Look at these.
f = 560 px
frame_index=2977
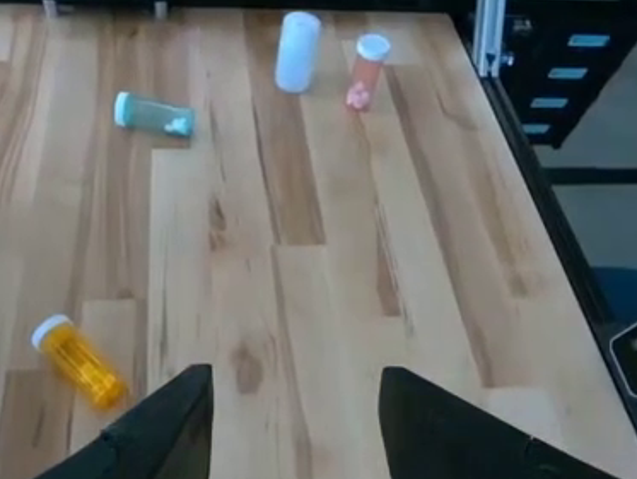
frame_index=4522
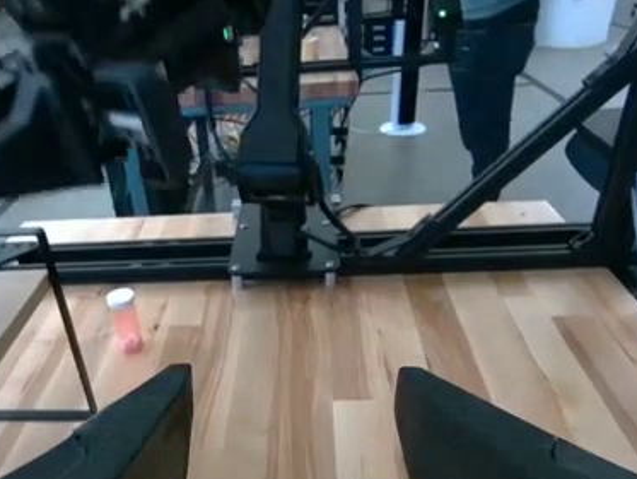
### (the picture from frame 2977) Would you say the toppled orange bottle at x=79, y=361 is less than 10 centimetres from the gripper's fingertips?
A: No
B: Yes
A

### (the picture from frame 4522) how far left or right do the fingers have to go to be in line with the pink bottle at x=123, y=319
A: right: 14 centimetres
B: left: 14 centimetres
B

